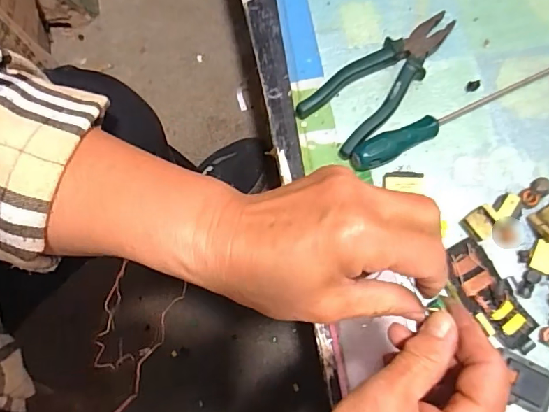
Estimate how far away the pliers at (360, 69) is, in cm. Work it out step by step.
Edge pixels: (297, 116), (455, 21)
True size across the view ≈ 20.2 cm
Apparent size = sqrt((455 - 297)^2 + (116 - 21)^2) = 184 px
Focal length ≈ 460 px
Depth = focal length * true size / apparent size = 460 * 20.2 / 184 = 50.5 cm
